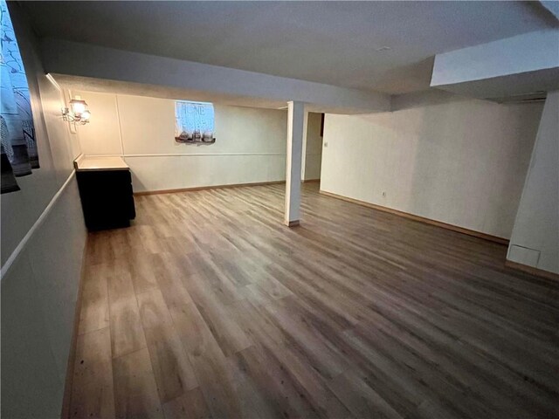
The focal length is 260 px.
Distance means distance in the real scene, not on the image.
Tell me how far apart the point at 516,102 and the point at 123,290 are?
17.6 ft

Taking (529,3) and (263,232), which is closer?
(529,3)

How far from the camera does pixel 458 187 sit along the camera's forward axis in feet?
14.4

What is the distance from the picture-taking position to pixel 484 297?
8.20 feet

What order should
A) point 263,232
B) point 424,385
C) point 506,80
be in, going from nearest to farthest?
1. point 424,385
2. point 506,80
3. point 263,232

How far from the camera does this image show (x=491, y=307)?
7.66 feet

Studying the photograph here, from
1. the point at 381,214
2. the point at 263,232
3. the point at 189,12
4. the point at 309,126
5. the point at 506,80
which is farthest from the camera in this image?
the point at 309,126

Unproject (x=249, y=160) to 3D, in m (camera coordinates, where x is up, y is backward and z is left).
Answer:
(1.45, -7.75, 0.88)

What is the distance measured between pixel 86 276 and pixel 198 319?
1458mm

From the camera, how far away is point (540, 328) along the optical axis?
209cm

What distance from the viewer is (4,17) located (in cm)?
117

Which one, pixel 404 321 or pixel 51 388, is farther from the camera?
pixel 404 321

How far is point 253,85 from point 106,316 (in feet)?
10.1

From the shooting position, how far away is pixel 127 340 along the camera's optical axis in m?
1.85

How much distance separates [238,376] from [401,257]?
2540mm

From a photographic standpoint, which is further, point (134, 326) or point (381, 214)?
point (381, 214)

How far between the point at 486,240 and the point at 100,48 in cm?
559

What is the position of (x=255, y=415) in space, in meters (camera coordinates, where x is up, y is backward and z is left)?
(-1.07, -1.37, 0.12)

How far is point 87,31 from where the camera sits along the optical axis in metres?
2.29

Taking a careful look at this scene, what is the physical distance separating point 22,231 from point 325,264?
2592 mm

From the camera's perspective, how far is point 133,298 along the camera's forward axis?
2320 millimetres

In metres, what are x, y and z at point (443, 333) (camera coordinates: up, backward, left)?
(-0.94, -1.99, -1.24)

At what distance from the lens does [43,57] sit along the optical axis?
245 centimetres
